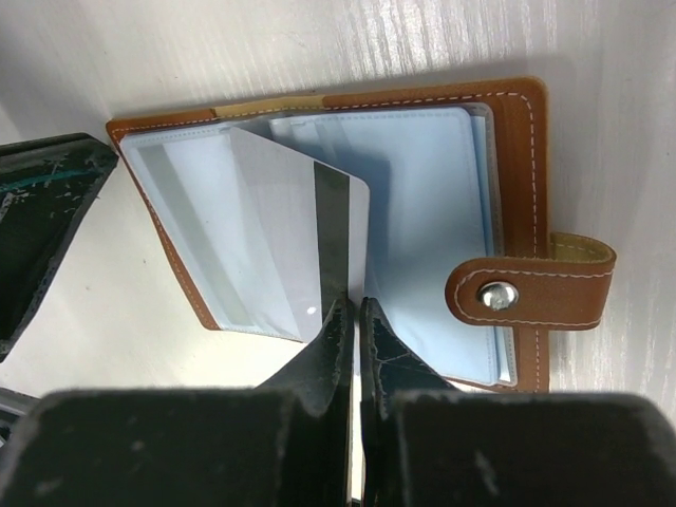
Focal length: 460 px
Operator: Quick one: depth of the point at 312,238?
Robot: Maybe 6.1 inches.
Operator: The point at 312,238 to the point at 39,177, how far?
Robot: They're about 4.0 inches apart.
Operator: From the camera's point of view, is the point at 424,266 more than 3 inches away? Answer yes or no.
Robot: Yes
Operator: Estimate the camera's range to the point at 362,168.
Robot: 5.3 inches from the camera.
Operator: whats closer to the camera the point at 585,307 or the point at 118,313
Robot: The nearer one is the point at 585,307.
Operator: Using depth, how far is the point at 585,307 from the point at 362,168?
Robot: They're about 2.8 inches apart.
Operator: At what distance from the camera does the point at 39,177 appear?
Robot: I'd estimate 6.6 inches.
